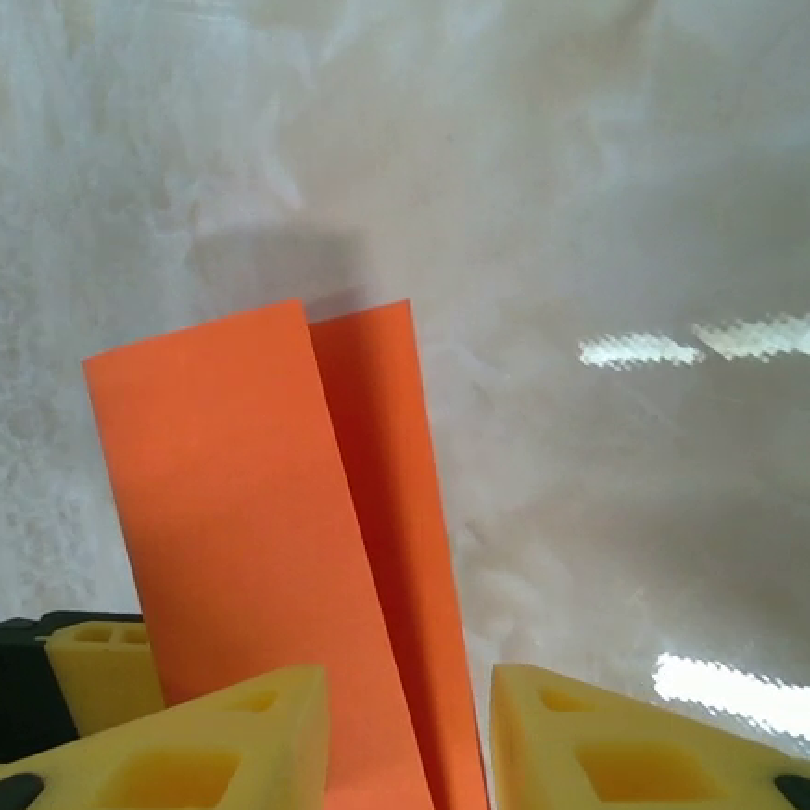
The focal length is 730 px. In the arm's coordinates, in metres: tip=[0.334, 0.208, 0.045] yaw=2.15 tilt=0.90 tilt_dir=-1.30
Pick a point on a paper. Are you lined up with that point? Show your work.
Paper: at (247, 527)
Spot straight below the gripper: (588, 611)
Gap right in the picture ≈ -0.067 m
Gap up in the picture ≈ 0.001 m
Picture right, in the arm's axes = (cos(yaw), sin(yaw)) = (cos(2.15), sin(2.15)) = (-0.547, 0.837)
Picture up, in the arm's axes = (-sin(yaw), cos(yaw)) = (-0.837, -0.547)
Move = gap right · picture right + gap up · picture up = -0.067 · (-0.547, 0.837) + 0.001 · (-0.837, -0.547) = (0.036, -0.057) m
Target = tip + move = (0.334, 0.208) + (0.036, -0.057) = (0.370, 0.151) m
Distance to move = √(0.036² + (-0.057)²) = 0.067 m
Lined up (within 0.02 m)? 0.067 ≥ 0.02, so no
